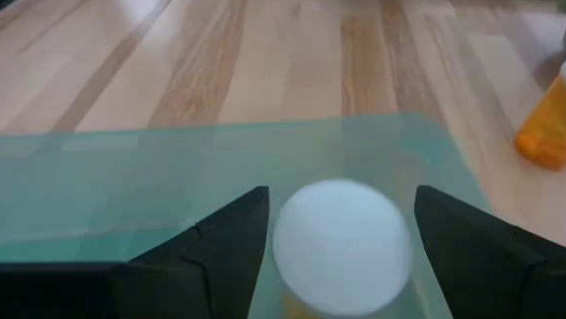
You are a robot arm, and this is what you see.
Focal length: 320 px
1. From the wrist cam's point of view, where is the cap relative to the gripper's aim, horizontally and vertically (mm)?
Left: 3 millimetres, then down: 2 millimetres
